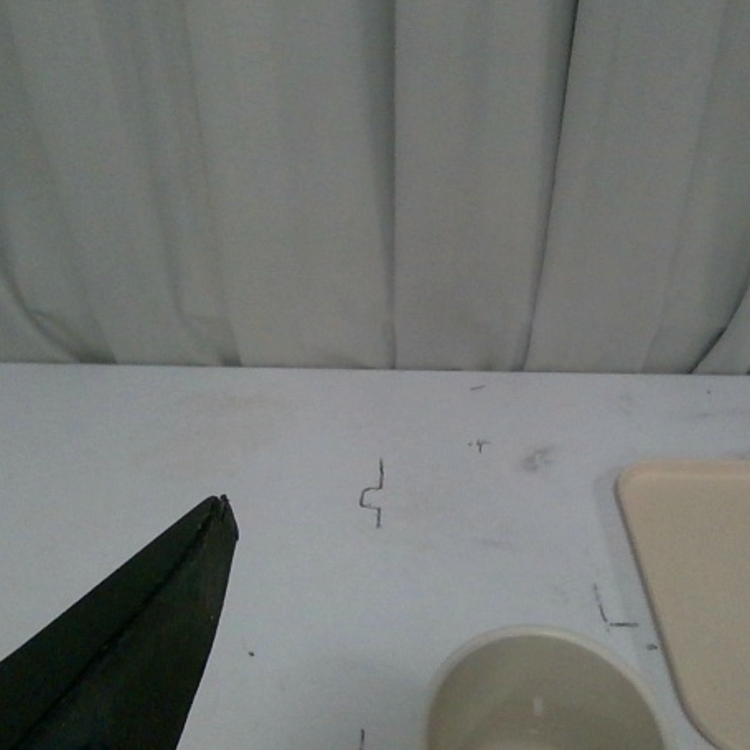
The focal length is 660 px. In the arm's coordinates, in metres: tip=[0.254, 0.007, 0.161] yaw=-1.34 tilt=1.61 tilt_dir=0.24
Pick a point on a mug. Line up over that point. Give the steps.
Mug: at (548, 693)
Where the gripper would land: below the picture
Gap right in the picture ≈ 0.053 m
Gap up in the picture ≈ 0.116 m
Picture right, in the arm's axes = (cos(yaw), sin(yaw)) = (cos(-1.34), sin(-1.34)) = (0.229, -0.973)
Picture up, in the arm's axes = (-sin(yaw), cos(yaw)) = (0.973, 0.229)
Move = gap right × picture right + gap up × picture up = 0.053 × (0.229, -0.973) + 0.116 × (0.973, 0.229) = (0.125, -0.025) m
Target = tip + move = (0.254, 0.007) + (0.125, -0.025) = (0.379, -0.018) m
Length of the move = √(0.125² + (-0.025)²) = 0.127 m
Lined up to begin with (within 0.02 m)? 0.127 ≥ 0.02, so no
